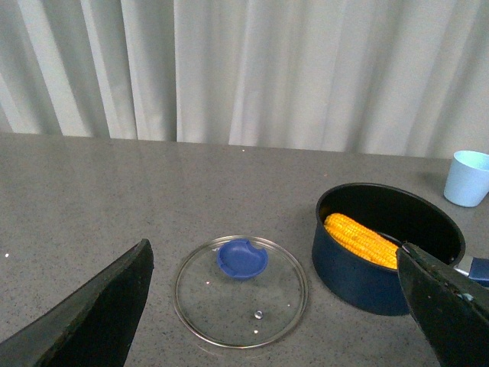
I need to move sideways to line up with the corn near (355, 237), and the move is 5.3 in to the right.
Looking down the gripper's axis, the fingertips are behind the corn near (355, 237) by 8.9 in.
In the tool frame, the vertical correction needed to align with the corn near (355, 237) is 7.1 in down.
